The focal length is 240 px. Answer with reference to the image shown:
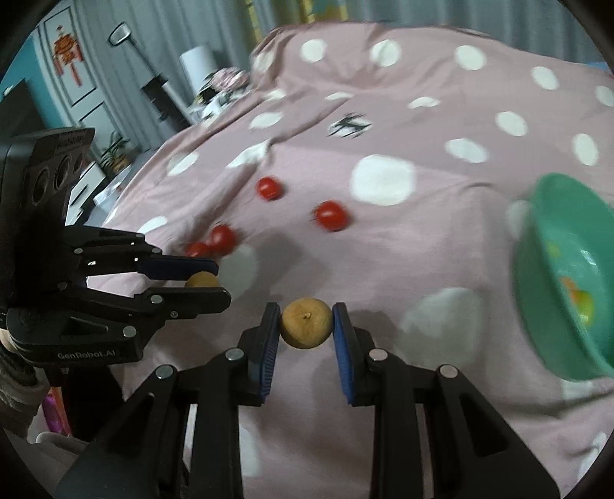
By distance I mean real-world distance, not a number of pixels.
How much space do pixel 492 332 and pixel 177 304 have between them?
0.659 feet

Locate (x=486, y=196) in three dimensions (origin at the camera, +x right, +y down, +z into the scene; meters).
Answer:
(0.178, -0.054, 0.182)

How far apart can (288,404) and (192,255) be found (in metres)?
0.17

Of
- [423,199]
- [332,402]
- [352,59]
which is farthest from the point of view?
[352,59]

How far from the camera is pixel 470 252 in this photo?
15.6cm

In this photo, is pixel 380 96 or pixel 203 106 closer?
pixel 380 96

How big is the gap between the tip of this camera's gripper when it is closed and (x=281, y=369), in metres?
0.06

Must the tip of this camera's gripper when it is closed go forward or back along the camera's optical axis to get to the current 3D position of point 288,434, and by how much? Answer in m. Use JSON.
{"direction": "back", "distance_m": 0.021}

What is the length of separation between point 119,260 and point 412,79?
59.0 cm

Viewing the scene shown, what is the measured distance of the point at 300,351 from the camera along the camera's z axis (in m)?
0.16

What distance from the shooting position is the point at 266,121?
0.42 m

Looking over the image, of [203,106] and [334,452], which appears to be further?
[203,106]

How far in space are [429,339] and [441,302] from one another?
31 mm

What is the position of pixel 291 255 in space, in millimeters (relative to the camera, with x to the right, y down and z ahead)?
(-15, 4, 220)

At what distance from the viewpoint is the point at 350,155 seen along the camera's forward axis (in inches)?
10.11

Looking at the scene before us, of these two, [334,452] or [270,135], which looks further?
[270,135]

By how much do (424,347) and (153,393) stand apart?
0.512 feet

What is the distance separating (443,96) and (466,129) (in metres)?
0.12

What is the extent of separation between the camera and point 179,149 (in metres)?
0.41

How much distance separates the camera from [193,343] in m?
0.18

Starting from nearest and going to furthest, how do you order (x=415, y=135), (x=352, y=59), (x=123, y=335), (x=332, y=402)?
(x=123, y=335)
(x=332, y=402)
(x=415, y=135)
(x=352, y=59)

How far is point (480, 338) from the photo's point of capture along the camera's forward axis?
0.11 metres

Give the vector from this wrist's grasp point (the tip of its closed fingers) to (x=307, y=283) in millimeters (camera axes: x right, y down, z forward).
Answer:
(-2, -9, 70)

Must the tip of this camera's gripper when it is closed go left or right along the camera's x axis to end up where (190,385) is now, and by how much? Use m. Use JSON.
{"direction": "left", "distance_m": 0.041}

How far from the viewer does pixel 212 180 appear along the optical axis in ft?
1.08

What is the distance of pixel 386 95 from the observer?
42.9 cm

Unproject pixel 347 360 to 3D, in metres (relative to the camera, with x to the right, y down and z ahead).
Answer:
(0.014, 0.038, 0.075)
